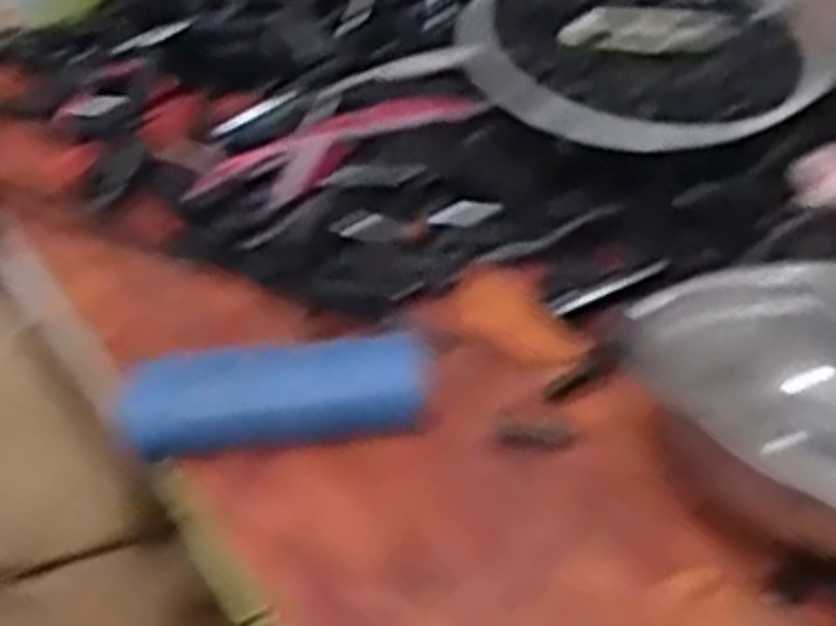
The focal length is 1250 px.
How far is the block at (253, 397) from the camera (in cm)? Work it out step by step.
Edge pixels: (112, 412), (432, 375)
Physical span ≈ 17.7 cm
Apparent span = √((432 - 112)² + (412 - 375)²) = 322 px
Distance from the camera = focal length · physical span / apparent span = 1250 · 17.7 / 322 = 68.7 cm
